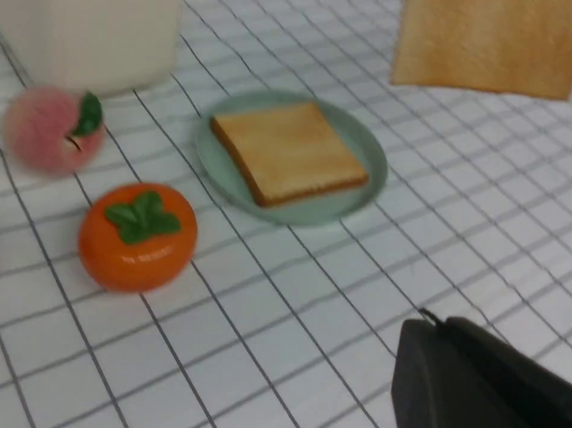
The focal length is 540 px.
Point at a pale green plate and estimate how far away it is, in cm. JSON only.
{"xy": [314, 211], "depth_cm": 47.4}
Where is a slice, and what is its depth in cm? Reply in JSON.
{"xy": [292, 157], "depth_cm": 49.0}
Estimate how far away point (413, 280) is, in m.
0.468
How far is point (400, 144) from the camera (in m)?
0.598
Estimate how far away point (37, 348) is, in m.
0.355
